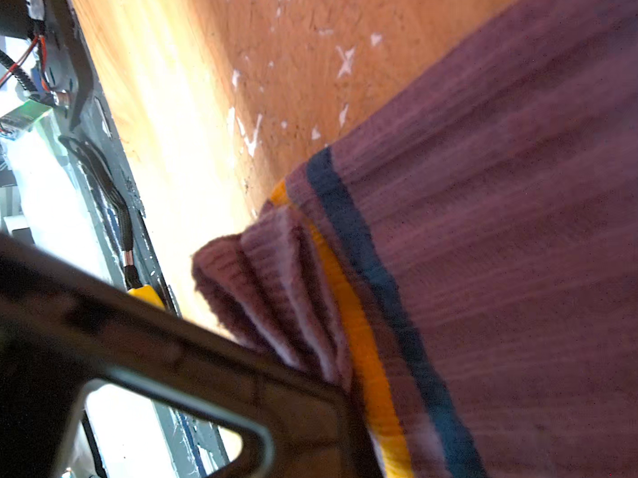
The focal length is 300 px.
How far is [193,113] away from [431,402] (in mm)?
145

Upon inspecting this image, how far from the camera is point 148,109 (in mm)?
169

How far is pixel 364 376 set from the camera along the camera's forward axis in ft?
0.294

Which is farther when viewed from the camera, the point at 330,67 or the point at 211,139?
the point at 211,139

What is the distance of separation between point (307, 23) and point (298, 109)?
24 mm

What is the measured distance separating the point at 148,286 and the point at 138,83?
0.125 m

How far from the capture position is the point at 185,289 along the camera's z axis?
18.7cm

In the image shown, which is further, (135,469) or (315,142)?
(135,469)

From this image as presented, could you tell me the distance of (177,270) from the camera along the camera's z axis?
189 mm

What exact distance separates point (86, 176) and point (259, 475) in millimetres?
287

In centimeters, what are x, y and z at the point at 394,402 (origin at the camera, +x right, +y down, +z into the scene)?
(2.2, 4.4, 8.9)

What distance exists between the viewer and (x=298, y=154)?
0.105 m

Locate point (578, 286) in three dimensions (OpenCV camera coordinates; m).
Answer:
(0.052, 0.009, 0.060)

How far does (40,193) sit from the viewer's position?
0.420 meters

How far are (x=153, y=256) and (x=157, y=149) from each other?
7.9 centimetres

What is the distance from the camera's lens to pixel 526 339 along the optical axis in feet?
0.222

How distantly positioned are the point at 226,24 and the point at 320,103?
5.6cm

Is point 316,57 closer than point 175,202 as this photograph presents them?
Yes

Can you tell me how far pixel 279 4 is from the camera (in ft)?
0.315

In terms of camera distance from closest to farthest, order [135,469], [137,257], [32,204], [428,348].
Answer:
[428,348]
[137,257]
[135,469]
[32,204]

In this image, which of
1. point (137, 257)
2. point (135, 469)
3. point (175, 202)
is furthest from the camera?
point (135, 469)

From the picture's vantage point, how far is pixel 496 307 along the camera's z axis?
6.9cm

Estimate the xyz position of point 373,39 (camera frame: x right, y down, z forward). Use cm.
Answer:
(1.5, -5.1, 7.9)
